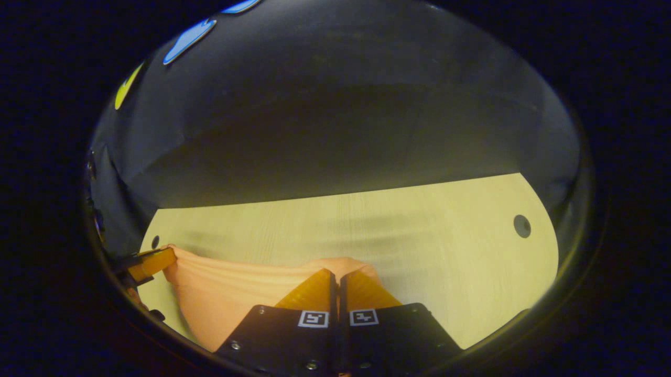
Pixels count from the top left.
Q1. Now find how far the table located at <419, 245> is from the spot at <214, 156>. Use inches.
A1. around 14.8 in

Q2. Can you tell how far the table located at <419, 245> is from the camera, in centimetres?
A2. around 21.9 cm

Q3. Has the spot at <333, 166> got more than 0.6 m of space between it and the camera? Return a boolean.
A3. false

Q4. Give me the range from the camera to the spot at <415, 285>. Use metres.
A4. around 0.176 m

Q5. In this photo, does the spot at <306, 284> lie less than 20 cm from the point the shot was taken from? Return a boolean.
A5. true

